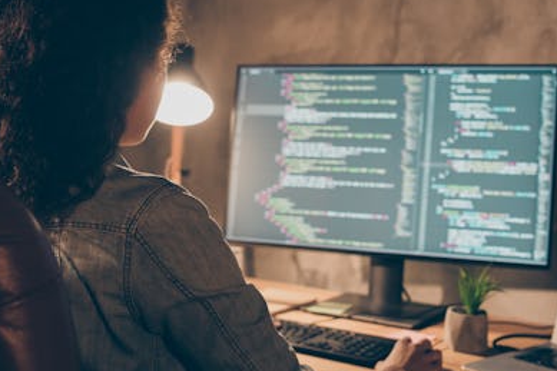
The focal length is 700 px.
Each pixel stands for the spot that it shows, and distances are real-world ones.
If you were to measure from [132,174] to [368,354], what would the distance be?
0.53 m

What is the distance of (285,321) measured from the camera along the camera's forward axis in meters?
1.33

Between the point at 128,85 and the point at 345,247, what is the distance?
785mm

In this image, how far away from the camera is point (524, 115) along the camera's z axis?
132cm

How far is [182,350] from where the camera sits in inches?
30.6

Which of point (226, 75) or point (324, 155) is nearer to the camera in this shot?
point (324, 155)

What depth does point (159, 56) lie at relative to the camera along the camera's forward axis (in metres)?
0.85

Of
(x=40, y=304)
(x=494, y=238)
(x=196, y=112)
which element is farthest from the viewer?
(x=196, y=112)

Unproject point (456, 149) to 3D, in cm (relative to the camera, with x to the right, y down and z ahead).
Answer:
(36, -7, 138)

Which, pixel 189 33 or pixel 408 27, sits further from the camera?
pixel 189 33

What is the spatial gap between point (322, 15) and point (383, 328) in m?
0.83

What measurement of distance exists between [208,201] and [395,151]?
700 mm

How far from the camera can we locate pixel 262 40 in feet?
6.13

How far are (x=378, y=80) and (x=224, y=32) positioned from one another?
2.07 ft

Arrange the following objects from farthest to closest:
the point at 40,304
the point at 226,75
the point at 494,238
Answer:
the point at 226,75 > the point at 494,238 > the point at 40,304

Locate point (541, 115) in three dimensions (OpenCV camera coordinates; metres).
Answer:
(0.50, -0.13, 1.31)

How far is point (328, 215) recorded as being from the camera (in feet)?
4.91

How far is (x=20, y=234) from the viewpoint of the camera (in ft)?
1.54

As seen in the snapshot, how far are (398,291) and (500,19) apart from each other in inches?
25.2

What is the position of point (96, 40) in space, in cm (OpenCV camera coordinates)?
(-20, -16, 77)

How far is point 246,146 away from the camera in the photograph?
159 cm

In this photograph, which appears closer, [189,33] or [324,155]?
[324,155]

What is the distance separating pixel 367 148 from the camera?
4.81ft
